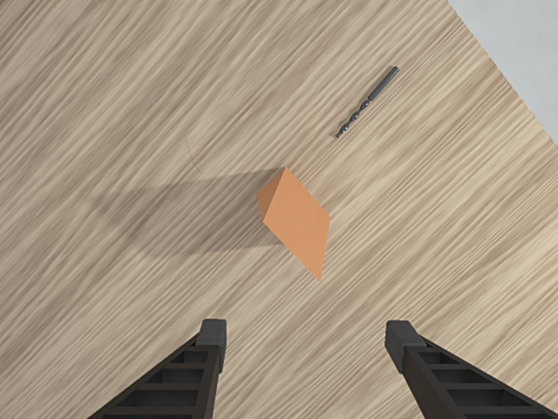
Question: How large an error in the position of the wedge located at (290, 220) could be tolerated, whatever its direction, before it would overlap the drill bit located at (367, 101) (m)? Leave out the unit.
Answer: 0.043

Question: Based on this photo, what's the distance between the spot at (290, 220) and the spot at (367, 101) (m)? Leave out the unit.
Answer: 0.109

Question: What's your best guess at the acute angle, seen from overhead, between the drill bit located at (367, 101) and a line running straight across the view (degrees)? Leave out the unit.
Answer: 49

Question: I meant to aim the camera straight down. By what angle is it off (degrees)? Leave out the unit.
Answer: 16

